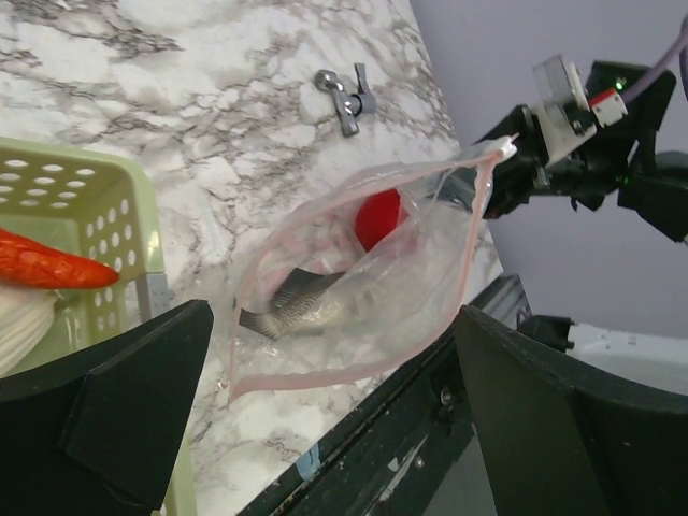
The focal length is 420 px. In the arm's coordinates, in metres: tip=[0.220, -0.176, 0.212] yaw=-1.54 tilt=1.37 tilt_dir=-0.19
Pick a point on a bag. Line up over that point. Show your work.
Bag: at (328, 312)
Where the gripper would land: (117, 372)
Offset right in the picture ≈ 0.147 m
Offset up in the picture ≈ 0.064 m
Picture right, in the arm's axes = (cos(yaw), sin(yaw)) = (cos(-1.54), sin(-1.54)) = (0.031, -1.000)
Picture up, in the arm's axes = (-sin(yaw), cos(yaw)) = (1.000, 0.031)
Move = offset right · picture right + offset up · picture up = 0.147 · (0.031, -1.000) + 0.064 · (1.000, 0.031) = (0.069, -0.145) m
New position = tip + move = (0.220, -0.176) + (0.069, -0.145) = (0.289, -0.321) m
Distance to move = √(0.069² + (-0.145)²) = 0.161 m
Lined up before moving (within 0.02 m)? 0.161 ≥ 0.02, so no
